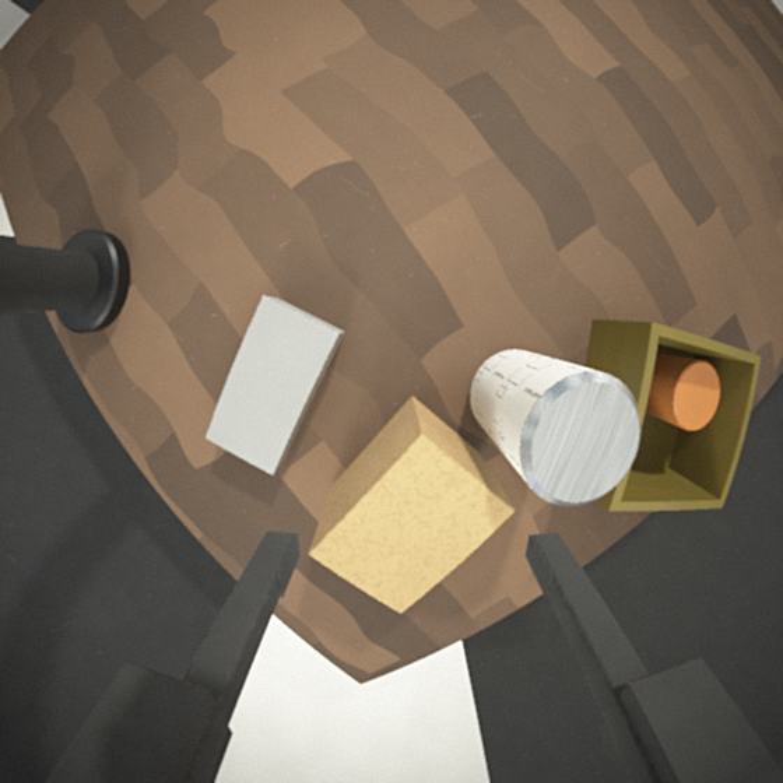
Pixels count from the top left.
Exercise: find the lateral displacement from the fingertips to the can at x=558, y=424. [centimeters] Right 6.3 cm
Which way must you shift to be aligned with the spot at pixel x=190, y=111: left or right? Left
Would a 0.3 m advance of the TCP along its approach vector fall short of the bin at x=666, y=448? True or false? False
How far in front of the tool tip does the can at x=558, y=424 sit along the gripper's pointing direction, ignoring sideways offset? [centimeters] ~3.8 cm
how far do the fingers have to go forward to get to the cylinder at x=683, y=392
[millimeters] ~106 mm
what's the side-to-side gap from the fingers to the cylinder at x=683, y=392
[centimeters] Right 19.6 cm
